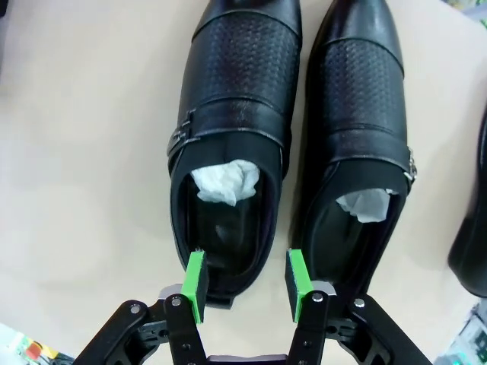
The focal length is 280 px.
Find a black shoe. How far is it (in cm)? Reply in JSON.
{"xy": [242, 66], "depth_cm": 16.6}
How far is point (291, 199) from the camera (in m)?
0.26
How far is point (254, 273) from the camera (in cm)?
18.4
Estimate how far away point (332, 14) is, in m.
0.18
